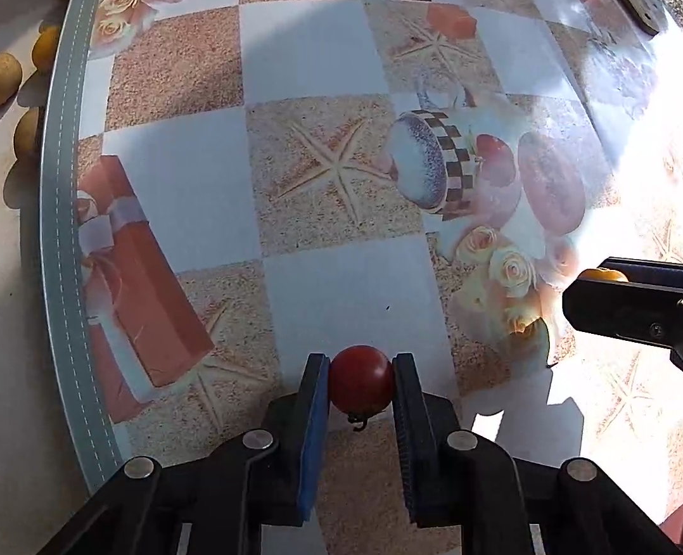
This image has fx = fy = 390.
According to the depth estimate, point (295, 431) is 3.3 inches from the camera.
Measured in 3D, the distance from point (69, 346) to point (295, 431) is 3.1 inches.
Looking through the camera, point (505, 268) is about 6.0 inches away.
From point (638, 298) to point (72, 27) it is 9.3 inches.
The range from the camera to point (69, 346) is 4.0 inches.
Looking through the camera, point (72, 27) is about 4.4 inches away.
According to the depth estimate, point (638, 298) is 3.6 inches from the camera.
